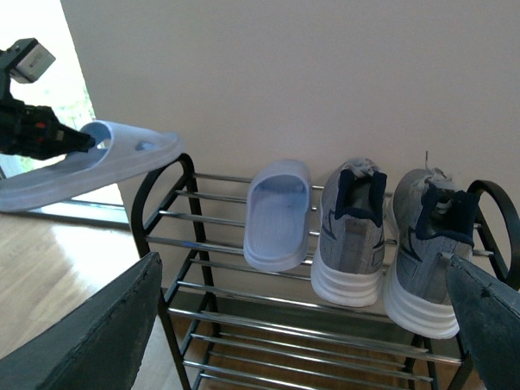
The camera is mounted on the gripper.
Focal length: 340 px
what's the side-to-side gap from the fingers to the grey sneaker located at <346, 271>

Roughly 6.5cm right.

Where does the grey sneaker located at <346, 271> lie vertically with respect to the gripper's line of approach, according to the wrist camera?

Roughly 18.8cm down.

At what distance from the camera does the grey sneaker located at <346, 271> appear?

Estimated at 36.1cm.

